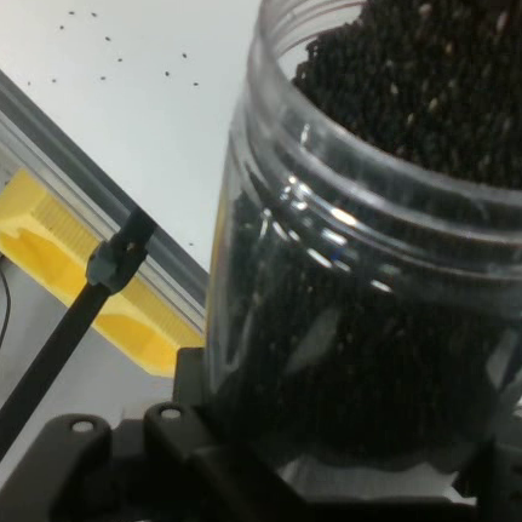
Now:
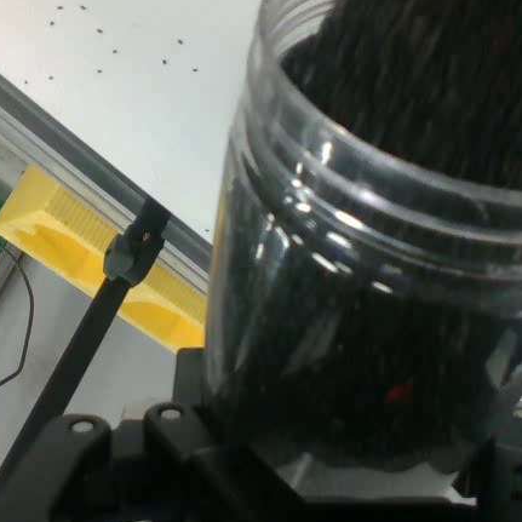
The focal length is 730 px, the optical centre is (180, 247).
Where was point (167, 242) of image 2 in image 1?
[149, 256]
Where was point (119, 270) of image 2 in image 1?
[100, 277]
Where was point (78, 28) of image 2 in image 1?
[86, 34]
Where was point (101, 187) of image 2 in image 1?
[89, 196]
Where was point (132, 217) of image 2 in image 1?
[117, 228]
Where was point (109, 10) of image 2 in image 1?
[119, 19]
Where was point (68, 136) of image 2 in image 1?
[61, 143]
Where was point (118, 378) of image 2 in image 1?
[83, 395]
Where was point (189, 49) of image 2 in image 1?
[192, 63]
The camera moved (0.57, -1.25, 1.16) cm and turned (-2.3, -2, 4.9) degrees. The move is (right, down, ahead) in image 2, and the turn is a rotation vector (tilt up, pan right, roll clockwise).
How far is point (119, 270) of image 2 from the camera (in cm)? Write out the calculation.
Match in image 1: (100, 277)
Lens distortion: small
With the camera's turn undone = (100, 277) rotated by (2.3, 2, -4.9) degrees = (127, 253)
Shift in y = 253 - 270 = -17 px
Pixels from centre = 253 - 247 = 6 px
Depth = (focal length * move down - pixels from centre * move ahead) / shift = (730 * (-1.25) - 6 * 1.16) / (-17) = (-912.5 - 6.96) / (-17) = -919.46 / (-17) = 54.1 cm
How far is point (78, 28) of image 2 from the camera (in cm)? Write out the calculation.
Match in image 1: (86, 34)
Lens distortion: small
With the camera's turn undone = (86, 34) rotated by (2.3, 2, -4.9) degrees = (92, 11)
Shift in y = 11 - 28 = -17 px
Pixels from centre = 11 - 247 = -236 px
Depth = (focal length * move down - pixels from centre * move ahead) / shift = (730 * (-1.25) - (-236) * 1.16) / (-17) = (-912.5 - (-273.76)) / (-17) = -638.74 / (-17) = 37.6 cm
